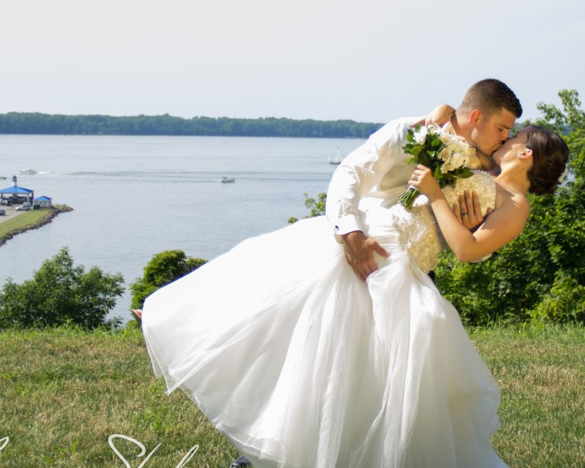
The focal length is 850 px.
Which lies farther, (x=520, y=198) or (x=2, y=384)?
(x=2, y=384)

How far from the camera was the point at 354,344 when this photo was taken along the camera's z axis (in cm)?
442

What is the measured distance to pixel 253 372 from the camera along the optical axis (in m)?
4.51

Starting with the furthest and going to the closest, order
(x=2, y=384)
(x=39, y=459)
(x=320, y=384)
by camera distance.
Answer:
(x=2, y=384) > (x=39, y=459) > (x=320, y=384)

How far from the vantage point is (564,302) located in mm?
19587

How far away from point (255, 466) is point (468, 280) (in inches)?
1078

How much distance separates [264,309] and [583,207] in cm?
2881

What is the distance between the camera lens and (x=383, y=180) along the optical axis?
504 cm

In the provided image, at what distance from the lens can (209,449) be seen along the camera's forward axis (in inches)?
233

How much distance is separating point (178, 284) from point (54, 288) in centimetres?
5116

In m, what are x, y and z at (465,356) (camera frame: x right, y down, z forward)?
(0.91, 0.64, 4.52)

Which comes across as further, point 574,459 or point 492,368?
point 492,368

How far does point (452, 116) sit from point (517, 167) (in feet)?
1.49

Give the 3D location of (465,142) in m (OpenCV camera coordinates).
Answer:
(0.94, -0.50, 4.65)

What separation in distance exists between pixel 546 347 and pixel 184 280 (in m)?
5.82

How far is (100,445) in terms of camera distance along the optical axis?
19.1 ft

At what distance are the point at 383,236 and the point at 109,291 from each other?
52.2m

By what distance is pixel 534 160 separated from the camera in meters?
4.78

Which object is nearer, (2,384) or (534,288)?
(2,384)

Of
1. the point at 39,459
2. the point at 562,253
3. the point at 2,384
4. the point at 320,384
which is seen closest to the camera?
the point at 320,384

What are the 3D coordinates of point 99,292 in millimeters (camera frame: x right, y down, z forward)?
(-12428, 3766, 54632)

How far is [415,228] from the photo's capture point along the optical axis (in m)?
4.73

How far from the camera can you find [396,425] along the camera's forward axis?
430cm
